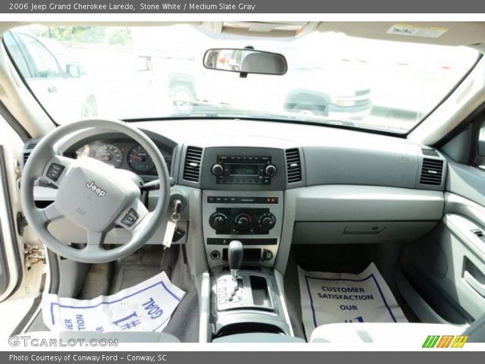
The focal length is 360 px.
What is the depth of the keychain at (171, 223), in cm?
193.4
